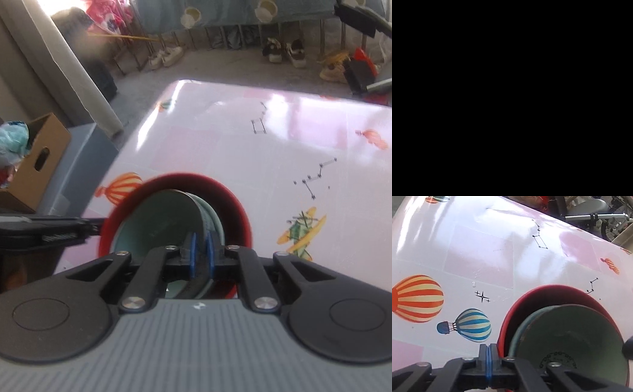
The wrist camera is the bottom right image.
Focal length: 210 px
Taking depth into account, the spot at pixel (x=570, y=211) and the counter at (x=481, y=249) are 80 cm apart.
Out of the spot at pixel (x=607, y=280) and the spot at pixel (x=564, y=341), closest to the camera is the spot at pixel (x=564, y=341).
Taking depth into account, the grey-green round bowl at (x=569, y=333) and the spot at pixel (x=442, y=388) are 14 cm apart.
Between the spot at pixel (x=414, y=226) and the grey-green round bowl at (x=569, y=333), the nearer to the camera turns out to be the grey-green round bowl at (x=569, y=333).
